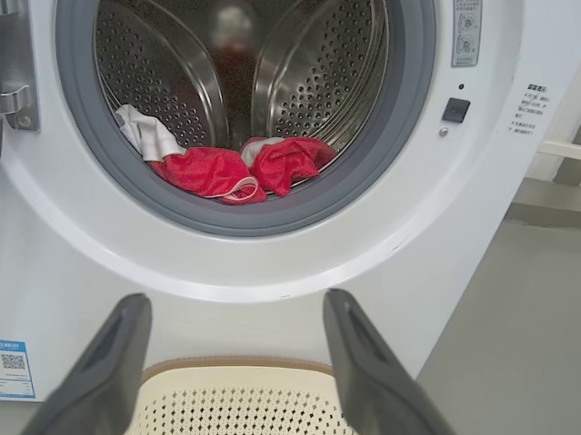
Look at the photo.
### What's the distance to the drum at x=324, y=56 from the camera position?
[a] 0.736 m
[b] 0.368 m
[a]

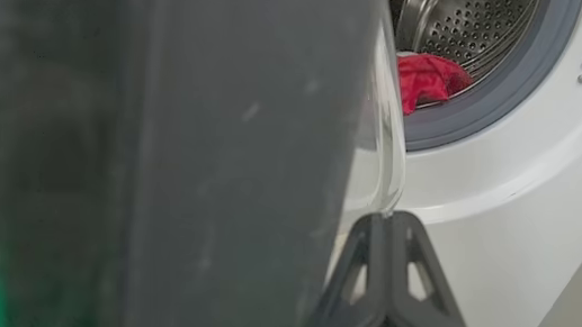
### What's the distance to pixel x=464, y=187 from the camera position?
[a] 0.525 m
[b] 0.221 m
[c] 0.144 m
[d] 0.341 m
[a]

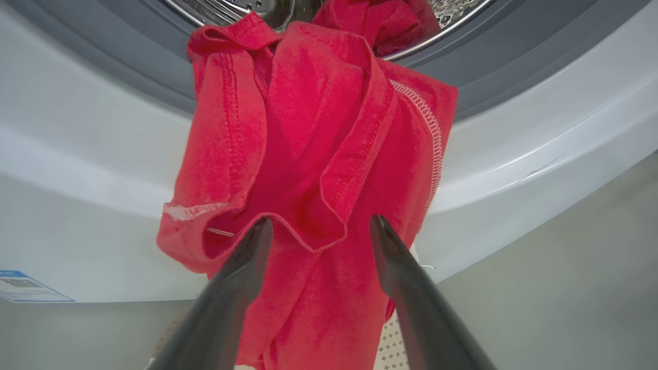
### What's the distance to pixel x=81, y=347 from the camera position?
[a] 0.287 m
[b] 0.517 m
[a]

